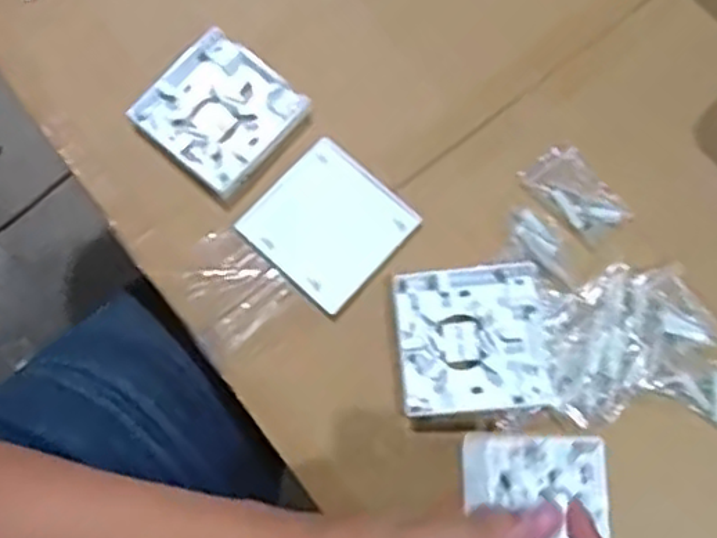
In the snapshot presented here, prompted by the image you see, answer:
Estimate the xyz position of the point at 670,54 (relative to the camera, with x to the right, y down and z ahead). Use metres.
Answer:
(0.217, -0.149, 0.568)

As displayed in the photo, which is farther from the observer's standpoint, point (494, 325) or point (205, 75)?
point (205, 75)

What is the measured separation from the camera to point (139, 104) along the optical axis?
53.2cm

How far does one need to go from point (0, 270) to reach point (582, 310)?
1002 millimetres

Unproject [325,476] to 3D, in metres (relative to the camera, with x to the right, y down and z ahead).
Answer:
(-0.020, 0.124, 0.496)

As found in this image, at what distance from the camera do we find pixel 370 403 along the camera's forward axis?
494 mm

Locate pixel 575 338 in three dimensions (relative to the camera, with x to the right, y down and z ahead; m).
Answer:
(0.130, 0.041, 0.500)

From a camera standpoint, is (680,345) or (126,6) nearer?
(680,345)

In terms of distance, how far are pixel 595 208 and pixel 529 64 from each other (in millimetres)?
116

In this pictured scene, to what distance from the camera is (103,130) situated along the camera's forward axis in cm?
54.4

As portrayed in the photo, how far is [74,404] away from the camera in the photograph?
1.566 ft

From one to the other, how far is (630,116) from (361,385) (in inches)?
10.26

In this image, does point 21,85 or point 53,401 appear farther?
point 21,85

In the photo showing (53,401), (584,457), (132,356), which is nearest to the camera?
(584,457)

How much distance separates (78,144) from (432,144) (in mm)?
239

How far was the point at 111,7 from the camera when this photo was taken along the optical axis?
0.57 meters

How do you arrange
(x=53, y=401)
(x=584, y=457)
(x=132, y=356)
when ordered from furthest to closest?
(x=132, y=356) → (x=53, y=401) → (x=584, y=457)

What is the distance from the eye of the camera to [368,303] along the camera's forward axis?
20.14 inches

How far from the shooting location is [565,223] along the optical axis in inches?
20.93

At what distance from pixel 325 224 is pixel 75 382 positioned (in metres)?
0.18

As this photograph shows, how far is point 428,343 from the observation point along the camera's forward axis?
504 mm

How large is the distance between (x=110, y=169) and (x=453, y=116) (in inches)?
9.25

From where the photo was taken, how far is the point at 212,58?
21.57 inches
